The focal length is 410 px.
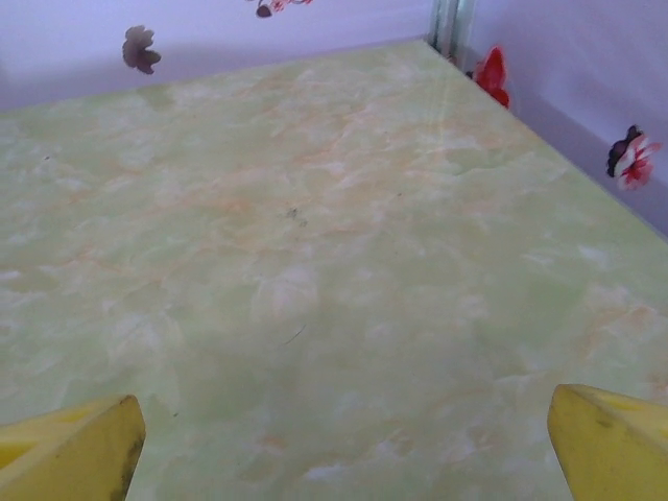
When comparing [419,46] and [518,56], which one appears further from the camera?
[419,46]

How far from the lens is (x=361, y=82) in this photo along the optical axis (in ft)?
1.195

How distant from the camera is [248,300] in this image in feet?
0.672

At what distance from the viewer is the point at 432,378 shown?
17.3 centimetres

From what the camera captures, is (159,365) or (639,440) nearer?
(639,440)

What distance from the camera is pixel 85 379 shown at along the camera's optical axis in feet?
0.585

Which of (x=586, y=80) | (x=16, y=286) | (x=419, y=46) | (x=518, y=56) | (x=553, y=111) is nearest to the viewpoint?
(x=16, y=286)

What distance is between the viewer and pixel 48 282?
218mm

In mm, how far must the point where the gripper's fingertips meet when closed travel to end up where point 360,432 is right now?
75

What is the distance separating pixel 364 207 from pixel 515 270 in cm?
9.3

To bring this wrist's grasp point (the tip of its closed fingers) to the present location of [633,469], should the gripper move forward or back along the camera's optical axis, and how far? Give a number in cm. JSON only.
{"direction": "back", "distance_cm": 2.5}

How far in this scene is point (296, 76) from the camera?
378 millimetres

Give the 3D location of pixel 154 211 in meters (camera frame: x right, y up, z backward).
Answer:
(-0.114, 0.025, -0.254)

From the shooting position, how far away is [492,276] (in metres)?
0.210

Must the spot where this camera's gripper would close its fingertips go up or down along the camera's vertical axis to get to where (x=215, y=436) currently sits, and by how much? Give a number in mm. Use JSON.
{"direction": "down", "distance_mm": 37}

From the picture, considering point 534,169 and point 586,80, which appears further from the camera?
point 586,80

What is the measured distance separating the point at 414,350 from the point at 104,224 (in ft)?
0.649

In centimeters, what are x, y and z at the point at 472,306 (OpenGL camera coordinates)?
(6.6, -2.7, -19.8)

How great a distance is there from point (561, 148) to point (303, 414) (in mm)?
335

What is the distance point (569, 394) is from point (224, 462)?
0.409ft

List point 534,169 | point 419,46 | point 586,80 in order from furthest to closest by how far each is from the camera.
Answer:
1. point 419,46
2. point 586,80
3. point 534,169

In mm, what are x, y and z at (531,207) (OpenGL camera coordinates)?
(118, 27, -245)

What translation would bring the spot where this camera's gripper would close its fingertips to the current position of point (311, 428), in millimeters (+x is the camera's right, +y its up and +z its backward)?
(-12, -34, -68)

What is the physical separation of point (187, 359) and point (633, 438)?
166mm

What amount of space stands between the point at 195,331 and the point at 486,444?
13.5 centimetres

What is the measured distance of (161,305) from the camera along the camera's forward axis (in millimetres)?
205

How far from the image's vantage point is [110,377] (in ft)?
0.586
